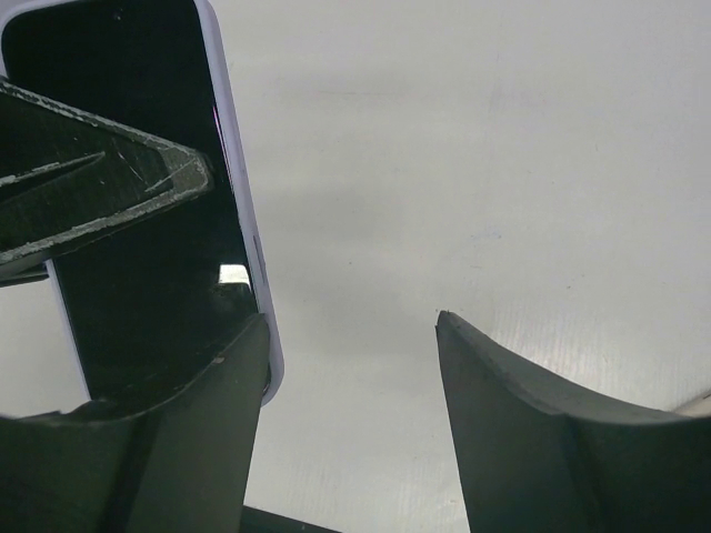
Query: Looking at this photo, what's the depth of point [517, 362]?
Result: That's 3.9 inches.
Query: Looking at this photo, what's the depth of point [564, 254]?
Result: That's 15.6 inches.
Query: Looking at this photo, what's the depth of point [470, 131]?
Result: That's 17.0 inches.
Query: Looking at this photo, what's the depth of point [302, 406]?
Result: That's 16.9 inches.
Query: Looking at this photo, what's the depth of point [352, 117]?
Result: That's 18.3 inches.
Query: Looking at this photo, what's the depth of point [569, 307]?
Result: That's 15.4 inches.
